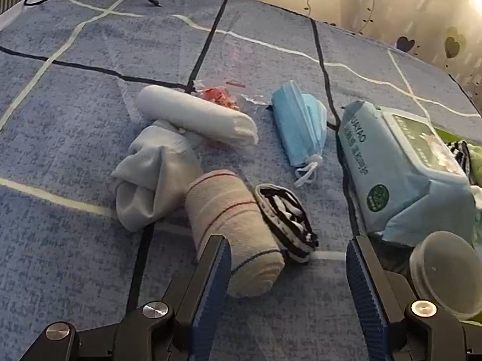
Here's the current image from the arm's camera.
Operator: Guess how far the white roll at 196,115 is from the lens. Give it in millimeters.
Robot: 239mm.
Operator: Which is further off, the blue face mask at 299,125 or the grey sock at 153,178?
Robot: The blue face mask.
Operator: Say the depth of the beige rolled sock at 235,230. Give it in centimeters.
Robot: 18.9cm.
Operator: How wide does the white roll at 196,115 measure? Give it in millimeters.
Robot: 26mm.
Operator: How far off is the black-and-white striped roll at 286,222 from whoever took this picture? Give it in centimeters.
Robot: 22.1cm.
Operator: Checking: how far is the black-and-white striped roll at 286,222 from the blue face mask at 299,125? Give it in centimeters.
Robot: 11.3cm.
